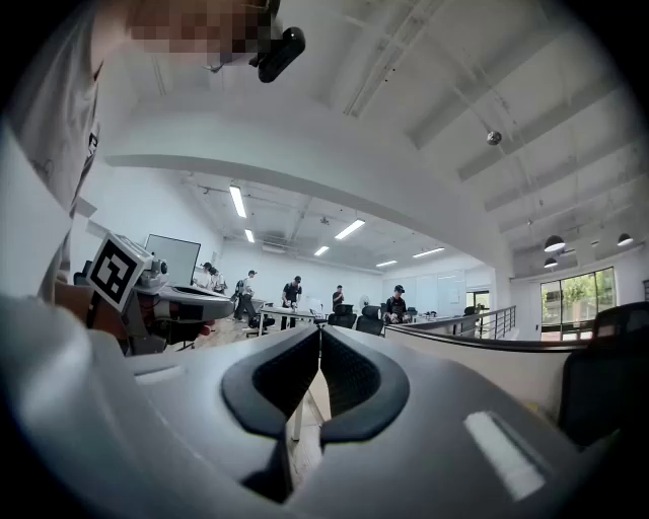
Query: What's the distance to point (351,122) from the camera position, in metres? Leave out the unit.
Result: 1.647
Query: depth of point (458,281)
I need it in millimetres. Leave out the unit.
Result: 4243
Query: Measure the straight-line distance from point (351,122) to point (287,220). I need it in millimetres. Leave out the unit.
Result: 3707
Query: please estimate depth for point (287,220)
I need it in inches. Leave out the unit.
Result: 194.8
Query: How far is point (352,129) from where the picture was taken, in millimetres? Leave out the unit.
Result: 1611
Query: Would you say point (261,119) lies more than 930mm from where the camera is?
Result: Yes.
